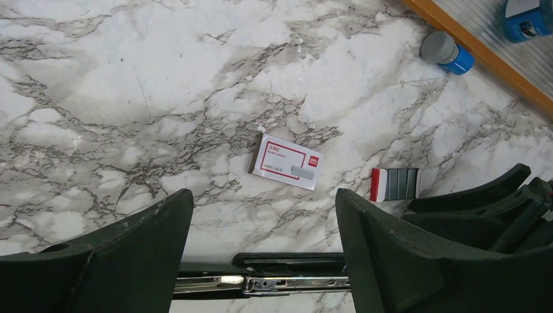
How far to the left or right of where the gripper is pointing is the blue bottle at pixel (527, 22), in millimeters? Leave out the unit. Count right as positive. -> +318
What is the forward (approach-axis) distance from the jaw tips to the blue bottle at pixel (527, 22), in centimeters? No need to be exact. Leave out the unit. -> 27
